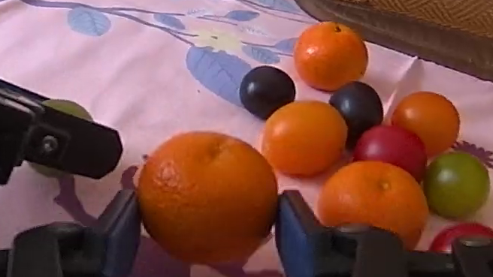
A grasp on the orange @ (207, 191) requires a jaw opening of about 1.3 inches.
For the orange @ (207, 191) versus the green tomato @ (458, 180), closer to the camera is the orange.
